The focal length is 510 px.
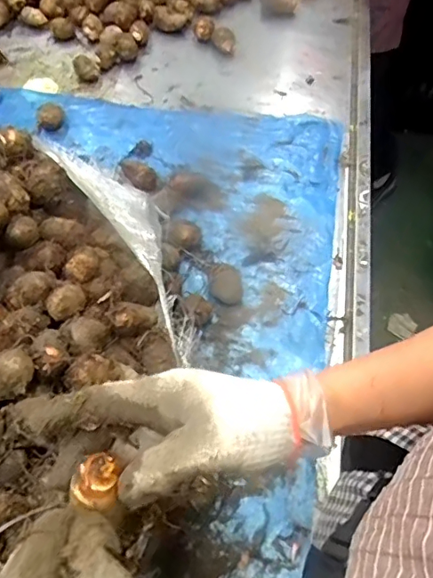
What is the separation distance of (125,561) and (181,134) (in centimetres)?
58.1

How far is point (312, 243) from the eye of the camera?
67.9cm

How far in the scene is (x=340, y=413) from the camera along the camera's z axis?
355mm

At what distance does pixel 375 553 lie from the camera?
278mm

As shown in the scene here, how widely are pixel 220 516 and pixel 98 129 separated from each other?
58.0cm

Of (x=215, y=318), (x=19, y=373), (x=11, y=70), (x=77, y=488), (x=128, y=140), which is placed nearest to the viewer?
(x=77, y=488)

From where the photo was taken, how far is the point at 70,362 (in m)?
0.46

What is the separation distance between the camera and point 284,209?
70.6 cm

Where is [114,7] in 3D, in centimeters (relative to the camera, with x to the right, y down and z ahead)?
(-18.3, -50.3, 91.4)

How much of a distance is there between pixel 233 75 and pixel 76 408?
0.70 metres

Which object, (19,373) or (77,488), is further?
(19,373)

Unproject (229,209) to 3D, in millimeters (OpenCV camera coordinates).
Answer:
(19, -110, 711)

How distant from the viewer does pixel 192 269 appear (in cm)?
66.9

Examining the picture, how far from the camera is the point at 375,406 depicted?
353mm

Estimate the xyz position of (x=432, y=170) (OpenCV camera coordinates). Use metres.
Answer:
(0.708, -0.387, 1.655)

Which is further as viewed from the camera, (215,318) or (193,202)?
(193,202)

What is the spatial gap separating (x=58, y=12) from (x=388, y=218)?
41.83 inches

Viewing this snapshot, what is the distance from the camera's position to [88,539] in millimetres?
272

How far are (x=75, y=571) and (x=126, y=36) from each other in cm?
83.4

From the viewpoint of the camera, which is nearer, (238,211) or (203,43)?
(238,211)

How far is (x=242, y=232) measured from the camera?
0.70 metres

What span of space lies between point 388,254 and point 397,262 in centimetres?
3.6

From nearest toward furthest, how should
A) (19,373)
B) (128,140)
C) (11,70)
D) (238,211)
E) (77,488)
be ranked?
(77,488), (19,373), (238,211), (128,140), (11,70)
